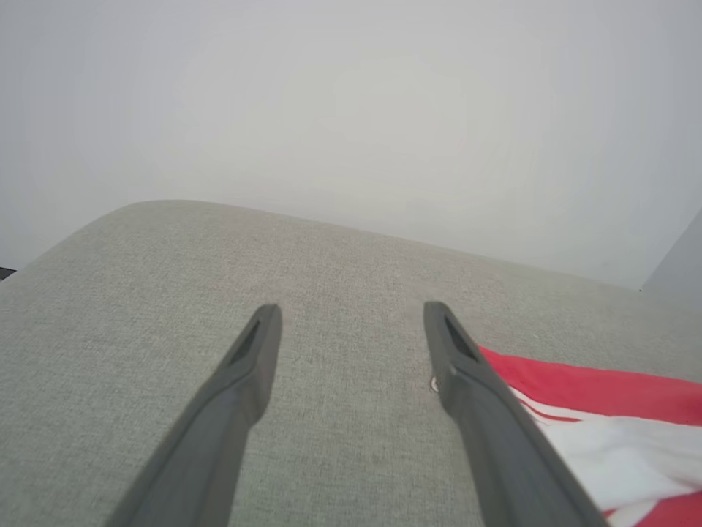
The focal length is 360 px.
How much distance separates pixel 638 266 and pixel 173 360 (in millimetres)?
797

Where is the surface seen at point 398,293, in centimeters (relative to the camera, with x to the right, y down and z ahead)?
(4.4, 2.7, 33.3)

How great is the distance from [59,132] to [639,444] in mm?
869

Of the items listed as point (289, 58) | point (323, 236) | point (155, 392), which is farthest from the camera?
point (289, 58)

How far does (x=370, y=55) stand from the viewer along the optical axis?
517 mm

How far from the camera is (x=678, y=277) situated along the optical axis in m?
0.651

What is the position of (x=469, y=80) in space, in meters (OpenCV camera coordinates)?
(0.179, -0.276, 0.524)

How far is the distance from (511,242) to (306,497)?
598mm

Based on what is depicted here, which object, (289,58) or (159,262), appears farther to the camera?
(289,58)

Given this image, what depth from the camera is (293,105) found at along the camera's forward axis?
56.4 cm

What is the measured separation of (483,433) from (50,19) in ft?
2.578

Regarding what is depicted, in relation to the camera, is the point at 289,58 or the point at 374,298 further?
the point at 289,58

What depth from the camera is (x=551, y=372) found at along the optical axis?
10.26 inches

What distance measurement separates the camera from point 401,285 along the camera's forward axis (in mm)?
345

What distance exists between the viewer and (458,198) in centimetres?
62.3

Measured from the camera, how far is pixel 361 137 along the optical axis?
0.581 metres

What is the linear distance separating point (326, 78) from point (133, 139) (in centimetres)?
35.8

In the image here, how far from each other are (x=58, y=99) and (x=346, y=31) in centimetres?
50.2

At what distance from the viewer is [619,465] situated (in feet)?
0.600

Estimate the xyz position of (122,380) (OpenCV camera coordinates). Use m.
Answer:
(-0.139, 0.072, 0.220)

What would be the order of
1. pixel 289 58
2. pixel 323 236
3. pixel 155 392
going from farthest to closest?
pixel 289 58 > pixel 323 236 > pixel 155 392

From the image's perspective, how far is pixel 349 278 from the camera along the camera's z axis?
34.4 cm
